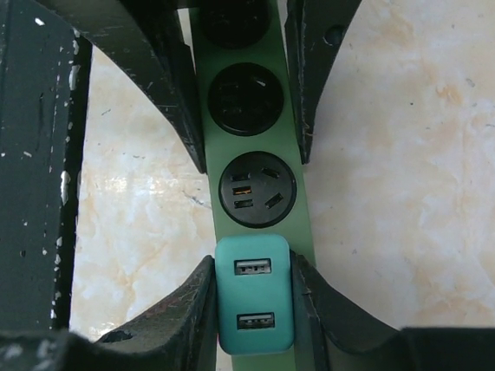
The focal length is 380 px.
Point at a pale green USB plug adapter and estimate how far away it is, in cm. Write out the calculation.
Pixel: (253, 255)
Opposite edges: (251, 235), (257, 354)
Size in the image = sqrt((257 - 251)**2 + (354 - 235)**2) = 119 px
Actual size ~ 3.9 cm
Depth = focal length * actual size / size in the image = 380 * 3.9 / 119 = 12.5 cm
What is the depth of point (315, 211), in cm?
21.0
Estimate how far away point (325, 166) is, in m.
0.211
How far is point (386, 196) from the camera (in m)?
0.210
